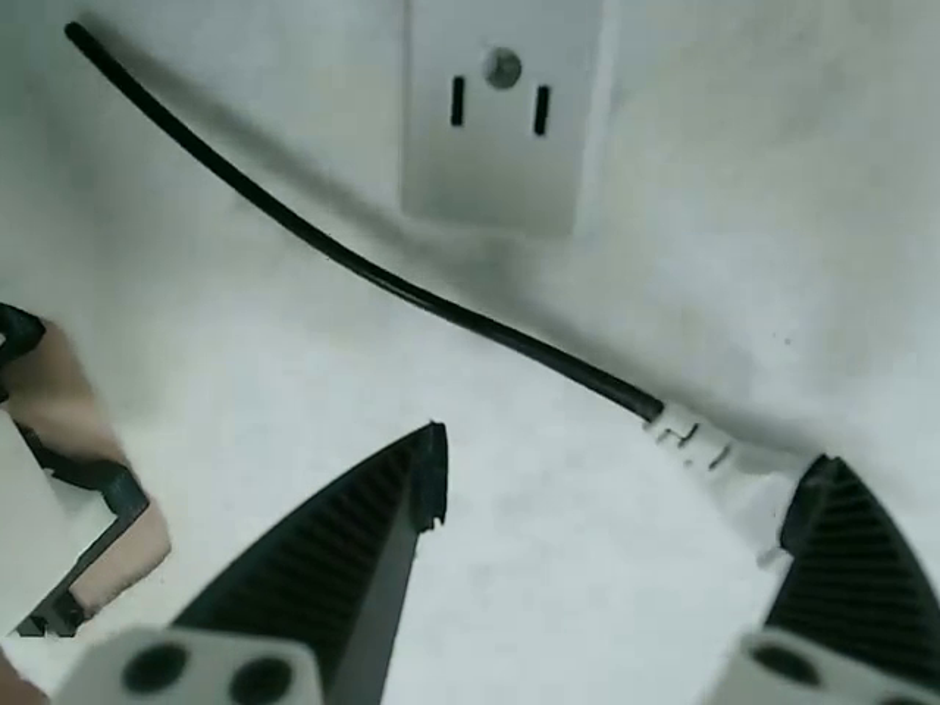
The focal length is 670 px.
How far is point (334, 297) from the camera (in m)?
0.137
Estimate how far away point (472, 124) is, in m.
0.118
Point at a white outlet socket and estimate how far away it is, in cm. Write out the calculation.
Position in the image: (500, 110)
Opposite edges: (400, 116), (609, 120)
Size in the image = √((609 - 400)² + (120 - 116)²) = 209 px
True size ≈ 3.6 cm
Depth = focal length × true size / size in the image = 670 × 3.6 / 209 = 11.5 cm
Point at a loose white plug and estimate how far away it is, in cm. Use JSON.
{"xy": [702, 442], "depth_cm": 14.2}
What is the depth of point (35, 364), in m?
0.155
